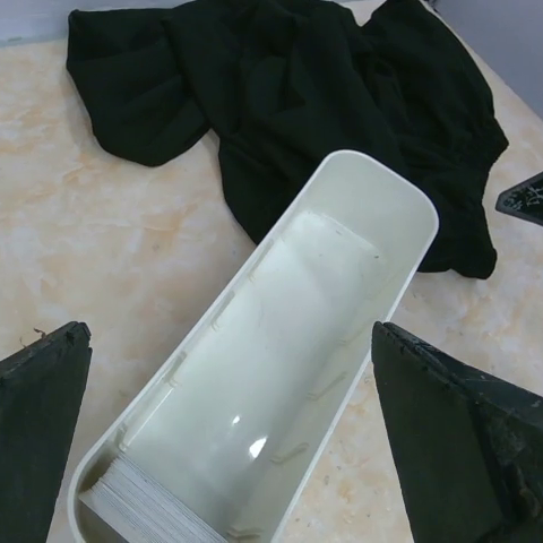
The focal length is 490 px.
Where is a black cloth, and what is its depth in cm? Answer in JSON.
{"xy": [265, 70], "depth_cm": 44.4}
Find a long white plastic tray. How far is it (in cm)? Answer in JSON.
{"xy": [222, 429], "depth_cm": 34.0}
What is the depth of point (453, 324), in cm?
43.4
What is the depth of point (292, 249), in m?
0.43
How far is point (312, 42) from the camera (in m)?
0.44
